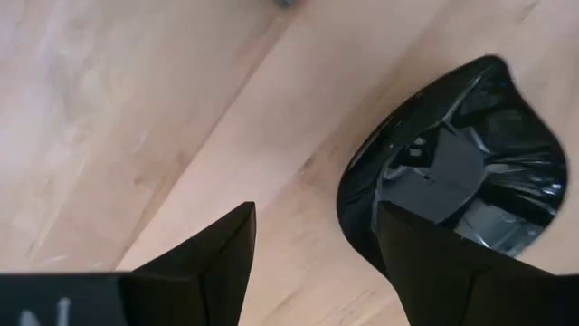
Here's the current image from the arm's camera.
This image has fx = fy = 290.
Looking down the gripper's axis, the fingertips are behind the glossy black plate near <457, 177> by 0.03 meters.
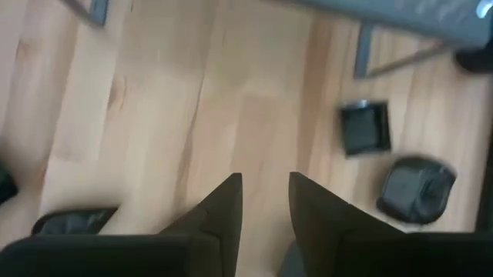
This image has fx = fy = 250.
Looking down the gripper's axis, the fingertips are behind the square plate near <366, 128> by 0.19 meters.
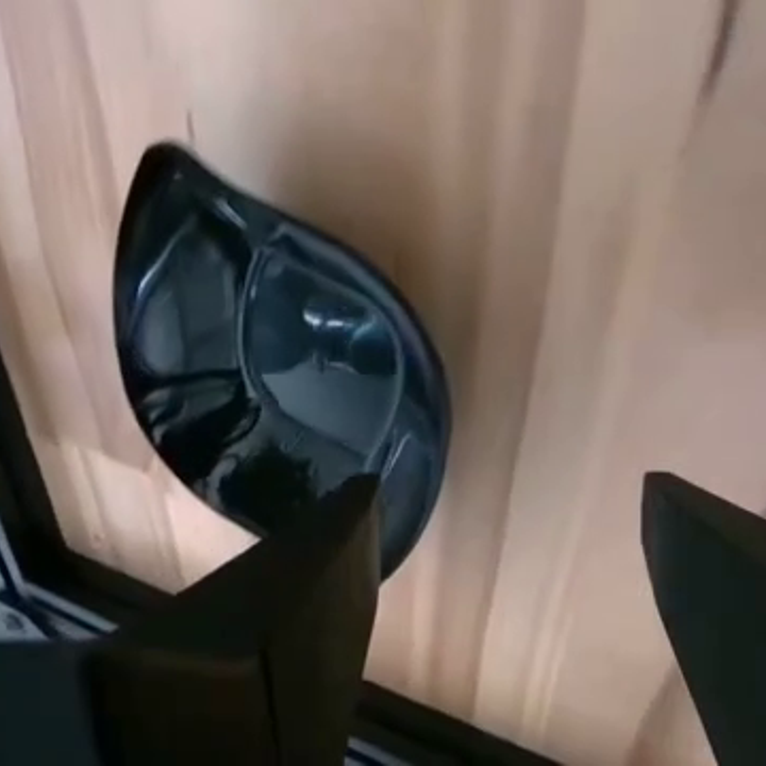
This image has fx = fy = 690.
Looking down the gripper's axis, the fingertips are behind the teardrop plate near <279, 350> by 0.05 meters.
